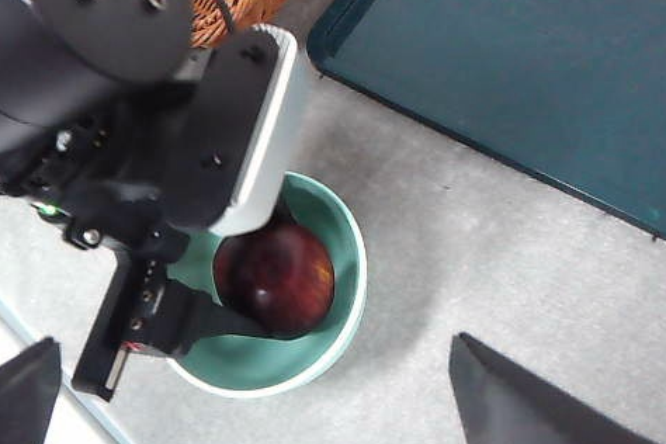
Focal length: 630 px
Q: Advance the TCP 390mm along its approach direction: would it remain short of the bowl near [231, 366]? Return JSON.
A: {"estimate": false}
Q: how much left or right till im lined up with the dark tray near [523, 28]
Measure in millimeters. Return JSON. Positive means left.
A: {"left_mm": -160}
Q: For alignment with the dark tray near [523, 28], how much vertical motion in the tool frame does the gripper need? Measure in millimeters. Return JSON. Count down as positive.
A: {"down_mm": -32}
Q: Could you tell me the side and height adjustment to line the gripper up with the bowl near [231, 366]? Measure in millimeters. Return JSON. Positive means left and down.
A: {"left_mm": 14, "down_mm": 128}
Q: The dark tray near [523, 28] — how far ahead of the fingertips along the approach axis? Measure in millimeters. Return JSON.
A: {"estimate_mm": 290}
